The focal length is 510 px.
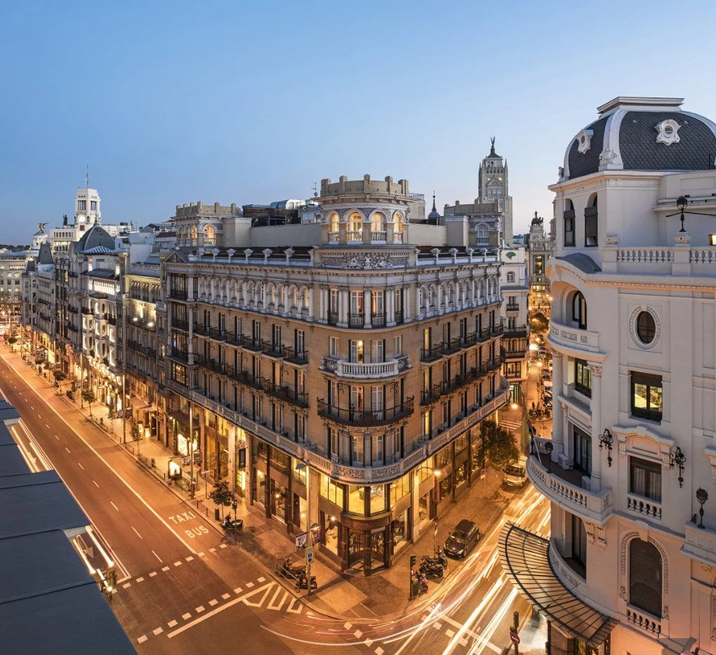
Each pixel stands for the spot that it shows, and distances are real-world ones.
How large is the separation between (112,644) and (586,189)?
85.0 feet

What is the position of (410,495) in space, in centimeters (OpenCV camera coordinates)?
(439, 1396, 4241)

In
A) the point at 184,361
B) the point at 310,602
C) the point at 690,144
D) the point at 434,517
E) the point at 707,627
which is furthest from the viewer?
the point at 184,361

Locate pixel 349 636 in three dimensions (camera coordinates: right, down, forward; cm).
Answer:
(-55, 1942, 3219)

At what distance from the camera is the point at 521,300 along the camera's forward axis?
67.7 meters

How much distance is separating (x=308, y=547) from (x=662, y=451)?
2666 centimetres

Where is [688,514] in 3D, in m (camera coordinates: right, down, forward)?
(13.26, 7.50, 20.55)

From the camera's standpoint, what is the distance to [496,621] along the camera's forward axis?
33.3 metres

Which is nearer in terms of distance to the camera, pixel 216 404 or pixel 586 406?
pixel 586 406

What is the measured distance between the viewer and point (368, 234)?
39469 millimetres

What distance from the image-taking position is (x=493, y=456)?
1972 inches

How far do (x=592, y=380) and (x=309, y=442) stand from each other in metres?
24.6

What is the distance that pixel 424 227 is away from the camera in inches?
2154

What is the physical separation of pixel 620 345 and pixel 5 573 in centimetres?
2299

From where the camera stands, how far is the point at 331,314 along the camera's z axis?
129ft

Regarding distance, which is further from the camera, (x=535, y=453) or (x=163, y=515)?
(x=163, y=515)

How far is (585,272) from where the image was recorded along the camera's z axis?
77.9ft

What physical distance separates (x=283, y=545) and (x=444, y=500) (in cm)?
1571

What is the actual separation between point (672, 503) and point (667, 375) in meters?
5.19

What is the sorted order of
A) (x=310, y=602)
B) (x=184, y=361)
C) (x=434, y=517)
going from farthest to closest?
1. (x=184, y=361)
2. (x=434, y=517)
3. (x=310, y=602)

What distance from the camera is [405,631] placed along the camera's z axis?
32562mm

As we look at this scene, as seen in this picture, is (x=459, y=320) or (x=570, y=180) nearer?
(x=570, y=180)

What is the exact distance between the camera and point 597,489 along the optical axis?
2339 centimetres
